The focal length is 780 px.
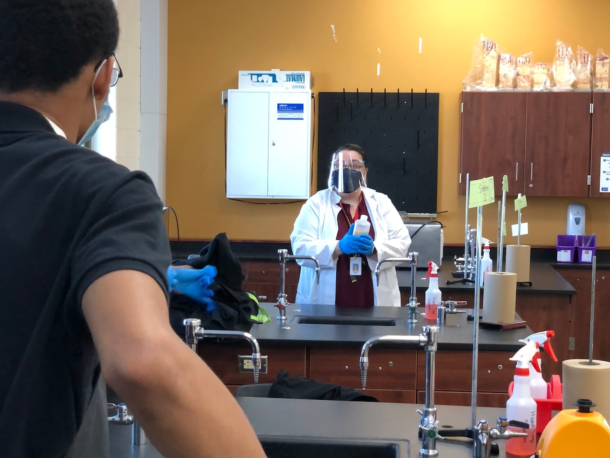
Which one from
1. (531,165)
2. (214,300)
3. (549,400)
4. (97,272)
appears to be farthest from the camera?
(531,165)

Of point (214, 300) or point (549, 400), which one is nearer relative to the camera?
point (549, 400)

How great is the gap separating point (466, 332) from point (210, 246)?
3.52ft

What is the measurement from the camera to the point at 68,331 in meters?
0.75

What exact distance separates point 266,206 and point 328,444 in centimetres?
445

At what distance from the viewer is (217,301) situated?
2.99m

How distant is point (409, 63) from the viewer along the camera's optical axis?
6125mm

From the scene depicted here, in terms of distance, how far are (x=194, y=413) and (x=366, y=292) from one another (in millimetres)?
3312

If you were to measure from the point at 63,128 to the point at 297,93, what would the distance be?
5004 millimetres

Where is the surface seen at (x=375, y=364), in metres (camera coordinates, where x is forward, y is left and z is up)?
(3.07, -0.28, -0.53)

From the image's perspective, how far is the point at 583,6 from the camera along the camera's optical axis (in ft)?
19.8

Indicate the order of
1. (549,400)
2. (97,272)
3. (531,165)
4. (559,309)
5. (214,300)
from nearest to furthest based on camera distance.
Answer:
(97,272), (549,400), (214,300), (559,309), (531,165)

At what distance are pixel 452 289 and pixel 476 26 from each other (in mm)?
2595

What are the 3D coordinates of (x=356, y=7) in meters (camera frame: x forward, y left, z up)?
(6.16, -0.40, 1.73)

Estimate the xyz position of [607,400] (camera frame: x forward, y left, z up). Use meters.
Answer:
(1.76, -0.68, -0.38)

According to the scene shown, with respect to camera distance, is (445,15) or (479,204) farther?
(445,15)

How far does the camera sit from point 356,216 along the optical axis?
4.14 meters

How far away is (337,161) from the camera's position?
4.11 metres

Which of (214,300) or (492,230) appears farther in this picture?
(492,230)

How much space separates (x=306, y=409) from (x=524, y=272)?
101 inches

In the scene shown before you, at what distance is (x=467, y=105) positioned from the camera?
5773 mm

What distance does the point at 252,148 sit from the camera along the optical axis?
587 cm

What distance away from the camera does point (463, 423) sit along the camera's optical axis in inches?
77.4
